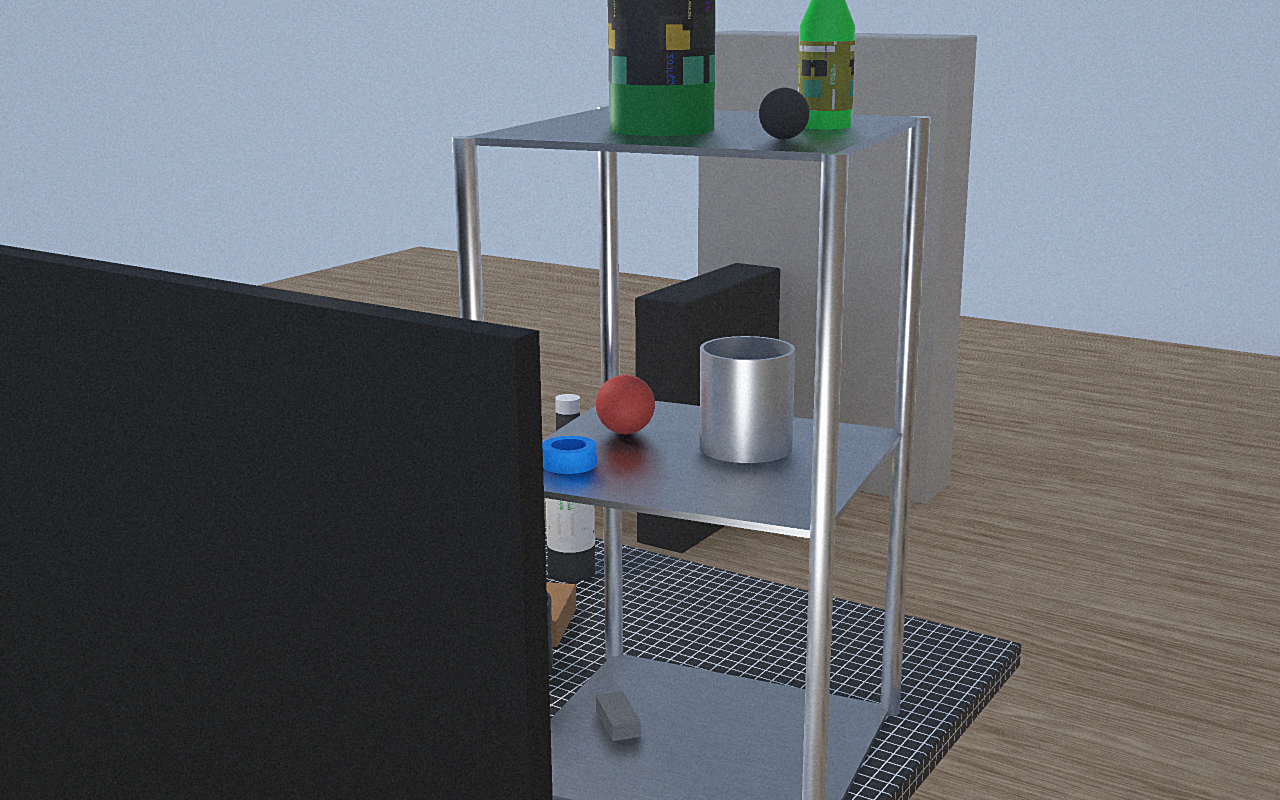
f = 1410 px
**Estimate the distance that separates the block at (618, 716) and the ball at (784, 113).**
Around 0.63 m, point to point.

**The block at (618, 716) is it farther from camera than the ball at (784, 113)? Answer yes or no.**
Yes

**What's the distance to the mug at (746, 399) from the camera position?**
Depth: 1.26 m.

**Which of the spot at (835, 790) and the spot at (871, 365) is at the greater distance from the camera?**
I'd go with the spot at (871, 365).

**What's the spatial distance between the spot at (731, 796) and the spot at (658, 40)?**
About 0.67 m apart.

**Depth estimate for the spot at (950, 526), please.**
It's about 3.78 m away.

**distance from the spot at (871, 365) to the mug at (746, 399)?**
Estimated: 2.72 m.

